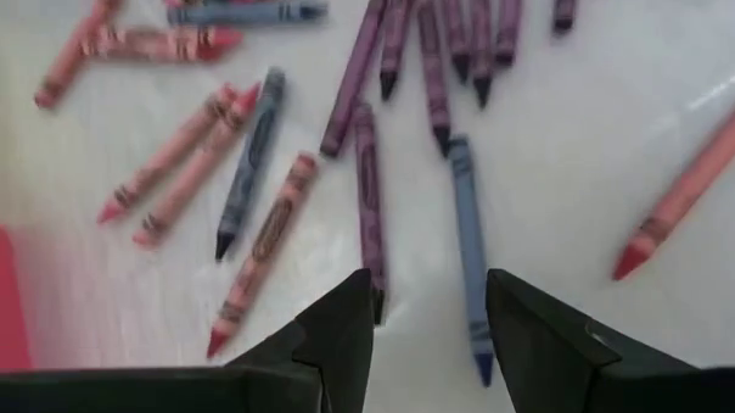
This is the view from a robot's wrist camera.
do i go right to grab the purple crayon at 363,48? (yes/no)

no

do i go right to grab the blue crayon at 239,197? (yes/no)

no

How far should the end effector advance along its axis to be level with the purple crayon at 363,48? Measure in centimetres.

9.0 centimetres

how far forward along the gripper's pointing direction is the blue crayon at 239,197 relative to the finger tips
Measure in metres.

0.067 metres

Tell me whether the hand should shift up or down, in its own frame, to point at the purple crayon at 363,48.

up

